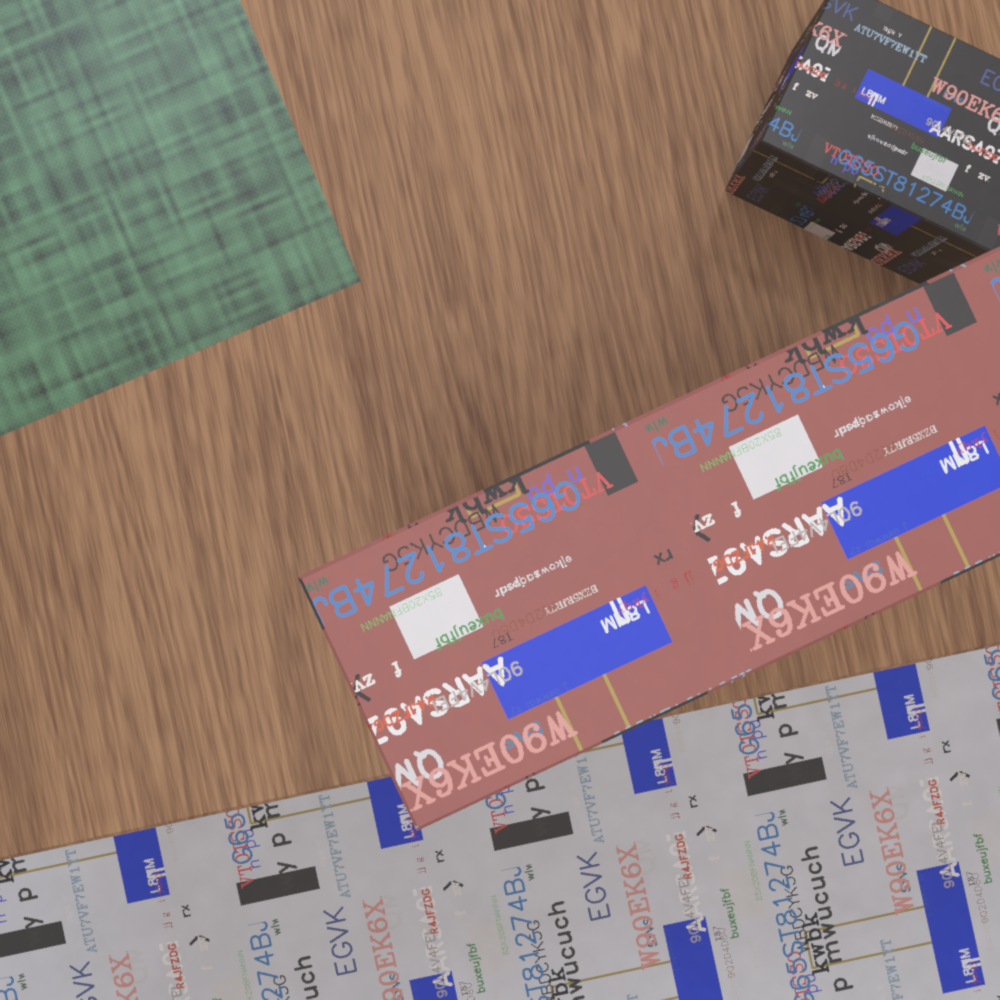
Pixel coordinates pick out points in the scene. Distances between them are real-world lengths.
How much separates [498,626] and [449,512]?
0.083ft

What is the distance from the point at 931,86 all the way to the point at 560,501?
300 millimetres

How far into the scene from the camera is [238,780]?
0.471 m

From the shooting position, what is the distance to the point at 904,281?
47.3 cm

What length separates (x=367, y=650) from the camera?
0.691ft

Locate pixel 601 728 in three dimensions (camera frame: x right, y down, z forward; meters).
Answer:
(0.021, 0.046, 0.211)

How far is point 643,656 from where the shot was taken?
211 millimetres

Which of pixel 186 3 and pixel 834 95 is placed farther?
pixel 186 3

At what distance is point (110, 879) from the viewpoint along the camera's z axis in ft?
4.023

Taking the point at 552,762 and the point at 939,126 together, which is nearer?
the point at 552,762

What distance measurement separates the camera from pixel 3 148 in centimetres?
47.3

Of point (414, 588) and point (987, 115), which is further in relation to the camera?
point (987, 115)

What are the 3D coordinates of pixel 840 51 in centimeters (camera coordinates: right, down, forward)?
(13.4, -17.6, 40.8)

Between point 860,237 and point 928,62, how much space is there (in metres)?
0.073

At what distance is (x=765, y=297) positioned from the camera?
1.551 feet

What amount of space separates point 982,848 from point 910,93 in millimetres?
1079

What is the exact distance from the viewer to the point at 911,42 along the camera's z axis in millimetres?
408
